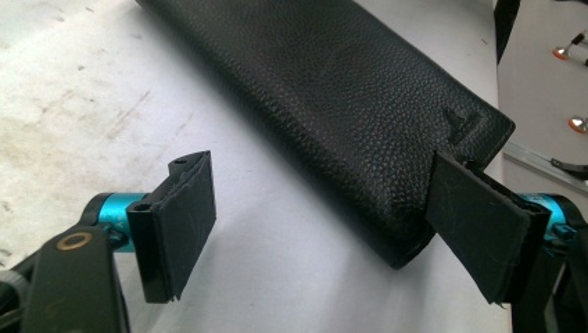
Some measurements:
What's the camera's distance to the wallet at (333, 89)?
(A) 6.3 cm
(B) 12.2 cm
(B) 12.2 cm
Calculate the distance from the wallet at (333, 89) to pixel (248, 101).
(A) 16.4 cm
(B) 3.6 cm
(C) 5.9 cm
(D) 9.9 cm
(B) 3.6 cm
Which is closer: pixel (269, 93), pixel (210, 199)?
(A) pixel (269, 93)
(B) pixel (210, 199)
(B) pixel (210, 199)
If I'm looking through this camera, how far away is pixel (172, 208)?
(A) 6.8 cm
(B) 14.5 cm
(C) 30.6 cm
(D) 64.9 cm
(A) 6.8 cm
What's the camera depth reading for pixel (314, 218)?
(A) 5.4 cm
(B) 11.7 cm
(B) 11.7 cm
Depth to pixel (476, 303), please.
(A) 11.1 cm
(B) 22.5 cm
(A) 11.1 cm
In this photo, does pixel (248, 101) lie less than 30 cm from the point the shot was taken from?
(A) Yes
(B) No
(A) Yes
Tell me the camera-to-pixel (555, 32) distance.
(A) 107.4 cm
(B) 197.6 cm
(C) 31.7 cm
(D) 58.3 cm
(B) 197.6 cm
